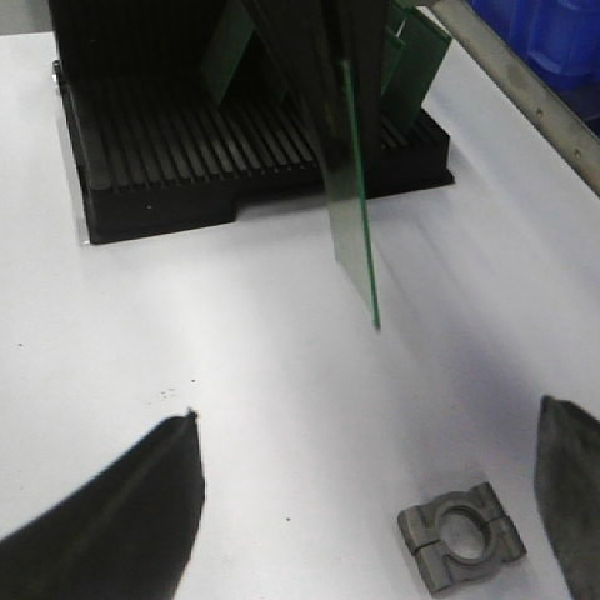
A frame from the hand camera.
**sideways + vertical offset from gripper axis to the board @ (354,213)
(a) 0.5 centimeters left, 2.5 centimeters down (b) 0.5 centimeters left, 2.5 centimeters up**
b

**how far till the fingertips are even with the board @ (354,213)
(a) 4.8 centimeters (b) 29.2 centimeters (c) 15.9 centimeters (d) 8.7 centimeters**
d

